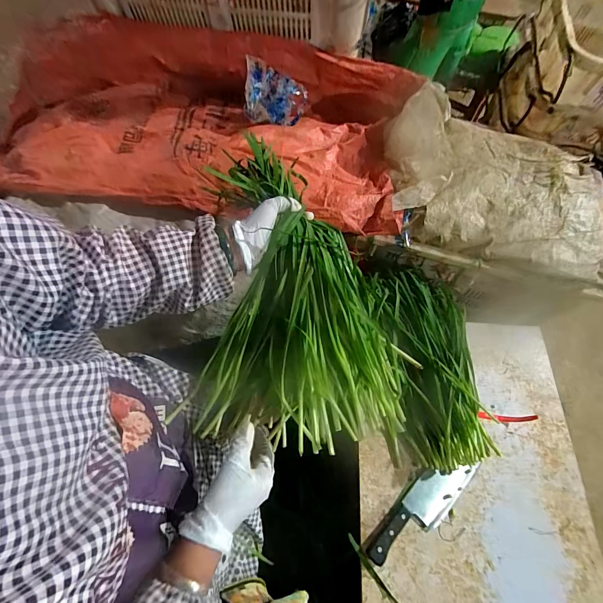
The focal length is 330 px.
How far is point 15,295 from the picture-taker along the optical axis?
26.1cm

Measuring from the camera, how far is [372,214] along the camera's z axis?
0.71 m

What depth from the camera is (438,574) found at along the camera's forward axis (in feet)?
1.64

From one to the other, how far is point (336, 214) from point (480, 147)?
17.52 inches

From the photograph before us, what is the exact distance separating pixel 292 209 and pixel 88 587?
1.494ft

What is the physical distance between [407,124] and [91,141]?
679 mm

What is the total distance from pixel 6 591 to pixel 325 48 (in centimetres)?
102.4

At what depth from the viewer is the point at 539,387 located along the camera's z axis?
65.0 cm

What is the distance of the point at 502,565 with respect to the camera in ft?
1.65

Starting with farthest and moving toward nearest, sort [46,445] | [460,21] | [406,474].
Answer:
1. [460,21]
2. [406,474]
3. [46,445]

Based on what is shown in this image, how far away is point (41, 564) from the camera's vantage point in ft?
0.65

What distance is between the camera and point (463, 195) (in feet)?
2.40

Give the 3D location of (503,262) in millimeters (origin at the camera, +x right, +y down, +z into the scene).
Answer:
(450, -83, 734)

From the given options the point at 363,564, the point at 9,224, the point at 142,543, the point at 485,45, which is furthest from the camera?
the point at 485,45

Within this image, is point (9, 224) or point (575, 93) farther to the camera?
point (575, 93)

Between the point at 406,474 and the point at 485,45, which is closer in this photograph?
the point at 406,474

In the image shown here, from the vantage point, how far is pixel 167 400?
1.515 ft

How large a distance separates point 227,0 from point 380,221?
0.57m

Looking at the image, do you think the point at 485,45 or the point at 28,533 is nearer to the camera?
the point at 28,533

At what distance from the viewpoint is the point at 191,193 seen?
27.24 inches

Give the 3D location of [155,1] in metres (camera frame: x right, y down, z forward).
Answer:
(-0.316, -0.648, 0.780)

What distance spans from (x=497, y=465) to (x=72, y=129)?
3.627 feet

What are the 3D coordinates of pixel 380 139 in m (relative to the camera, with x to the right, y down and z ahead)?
(0.193, -0.388, 0.835)
